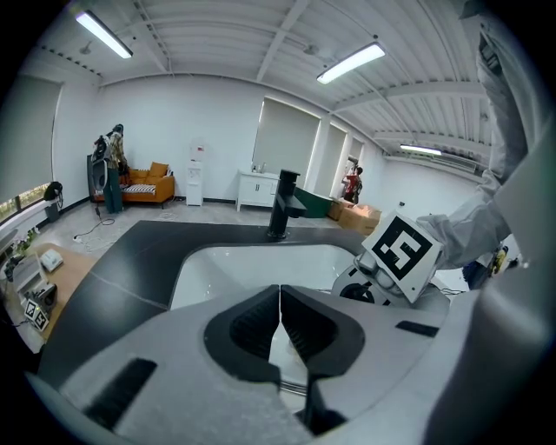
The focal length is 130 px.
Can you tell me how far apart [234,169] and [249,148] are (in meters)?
0.574

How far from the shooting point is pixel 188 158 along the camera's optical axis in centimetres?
201.3

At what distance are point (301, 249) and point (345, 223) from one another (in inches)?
117.22

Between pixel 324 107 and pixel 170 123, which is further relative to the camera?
pixel 324 107

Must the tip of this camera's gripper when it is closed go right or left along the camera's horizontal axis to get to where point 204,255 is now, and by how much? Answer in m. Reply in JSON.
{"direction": "left", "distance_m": 0.163}

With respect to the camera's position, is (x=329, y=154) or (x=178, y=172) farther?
(x=329, y=154)

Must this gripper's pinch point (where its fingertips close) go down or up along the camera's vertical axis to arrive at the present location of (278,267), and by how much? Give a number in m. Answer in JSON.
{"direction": "down", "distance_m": 0.067}

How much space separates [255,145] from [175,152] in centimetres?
167.3

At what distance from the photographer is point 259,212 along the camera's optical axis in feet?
8.821

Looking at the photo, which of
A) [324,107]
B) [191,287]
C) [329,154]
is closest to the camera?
[191,287]

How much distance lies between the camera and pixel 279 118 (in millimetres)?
2494

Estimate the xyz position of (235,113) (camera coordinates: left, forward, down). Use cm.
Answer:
(82.5, 213.2, -218.7)

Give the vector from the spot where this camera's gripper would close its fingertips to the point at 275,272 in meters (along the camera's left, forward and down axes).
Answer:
(0.011, 0.219, 0.080)

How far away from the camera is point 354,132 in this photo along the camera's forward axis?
3.078m

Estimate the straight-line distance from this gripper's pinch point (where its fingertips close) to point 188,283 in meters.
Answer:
0.193

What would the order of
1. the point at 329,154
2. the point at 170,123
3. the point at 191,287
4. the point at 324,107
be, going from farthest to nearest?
the point at 329,154
the point at 324,107
the point at 170,123
the point at 191,287

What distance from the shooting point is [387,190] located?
3860mm

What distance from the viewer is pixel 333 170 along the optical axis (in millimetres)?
3538

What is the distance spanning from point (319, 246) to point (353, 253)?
4.50 inches

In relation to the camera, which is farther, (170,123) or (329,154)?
(329,154)

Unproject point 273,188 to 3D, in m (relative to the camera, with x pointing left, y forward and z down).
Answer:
(0.072, 2.589, -0.676)

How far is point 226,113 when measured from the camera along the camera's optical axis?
2.068m

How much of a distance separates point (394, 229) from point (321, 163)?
374.5 centimetres

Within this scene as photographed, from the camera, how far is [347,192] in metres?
3.525

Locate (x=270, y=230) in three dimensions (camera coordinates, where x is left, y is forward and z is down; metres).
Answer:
(0.017, 0.353, 0.025)

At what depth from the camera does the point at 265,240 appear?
12.98 inches

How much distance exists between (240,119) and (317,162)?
2.111 metres
